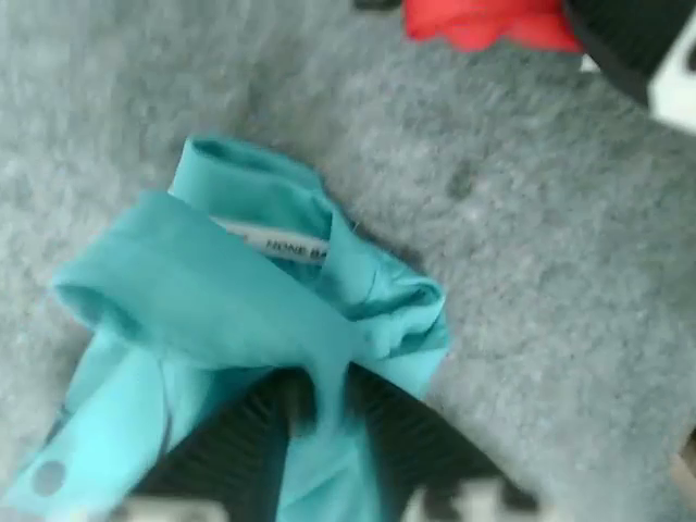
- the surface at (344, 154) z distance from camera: 136 millimeters
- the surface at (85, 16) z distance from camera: 119 millimeters
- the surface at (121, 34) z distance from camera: 121 millimeters
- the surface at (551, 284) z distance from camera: 158 millimeters
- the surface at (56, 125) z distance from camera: 133 millimeters
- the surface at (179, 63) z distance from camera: 124 millimeters
